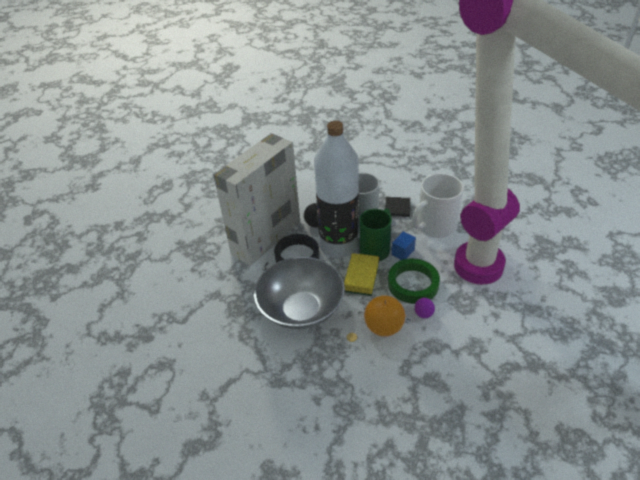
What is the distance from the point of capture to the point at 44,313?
3.887ft

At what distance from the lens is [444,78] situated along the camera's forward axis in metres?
1.792

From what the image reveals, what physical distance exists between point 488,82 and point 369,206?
1.391ft

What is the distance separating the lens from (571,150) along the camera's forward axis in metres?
1.499

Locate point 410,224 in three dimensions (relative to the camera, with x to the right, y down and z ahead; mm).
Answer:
(208, -36, 1326)

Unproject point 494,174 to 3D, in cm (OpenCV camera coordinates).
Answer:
(31.0, -11.6, 102.5)

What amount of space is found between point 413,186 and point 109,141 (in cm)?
86.2

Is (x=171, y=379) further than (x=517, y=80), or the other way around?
(x=517, y=80)

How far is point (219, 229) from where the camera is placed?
4.407 feet

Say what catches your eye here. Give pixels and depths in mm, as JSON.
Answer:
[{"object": "ball", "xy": [424, 308], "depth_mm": 1105}, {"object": "tile", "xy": [398, 206], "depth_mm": 1357}]

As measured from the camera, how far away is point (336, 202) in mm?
1150

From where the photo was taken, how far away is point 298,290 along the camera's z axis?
3.909ft

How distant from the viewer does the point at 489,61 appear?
90.3 centimetres

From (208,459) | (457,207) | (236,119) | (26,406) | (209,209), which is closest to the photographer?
(208,459)

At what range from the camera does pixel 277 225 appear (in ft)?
4.178

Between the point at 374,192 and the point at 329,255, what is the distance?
169 mm

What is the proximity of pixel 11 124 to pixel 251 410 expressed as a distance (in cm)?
124.5
